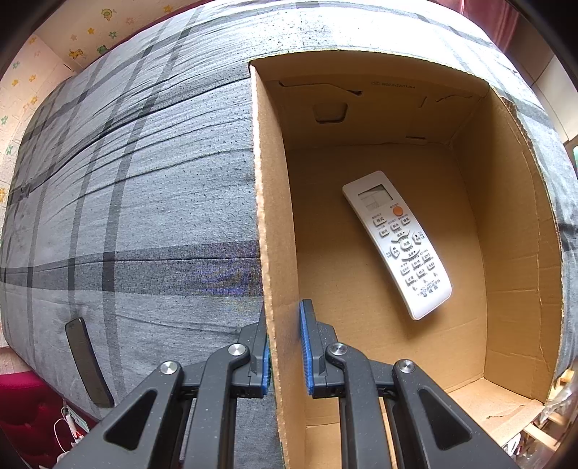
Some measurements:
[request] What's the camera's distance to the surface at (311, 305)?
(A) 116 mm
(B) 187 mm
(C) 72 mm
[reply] (A)
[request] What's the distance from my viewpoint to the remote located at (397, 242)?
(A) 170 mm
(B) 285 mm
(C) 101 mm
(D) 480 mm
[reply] (A)
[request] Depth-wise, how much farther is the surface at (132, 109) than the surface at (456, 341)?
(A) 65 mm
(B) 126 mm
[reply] (B)
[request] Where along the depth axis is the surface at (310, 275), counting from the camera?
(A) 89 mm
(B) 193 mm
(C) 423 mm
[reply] (B)
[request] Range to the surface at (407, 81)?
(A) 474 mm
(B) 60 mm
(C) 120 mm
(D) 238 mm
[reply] (C)
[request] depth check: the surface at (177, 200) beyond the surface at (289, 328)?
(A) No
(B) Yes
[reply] (B)
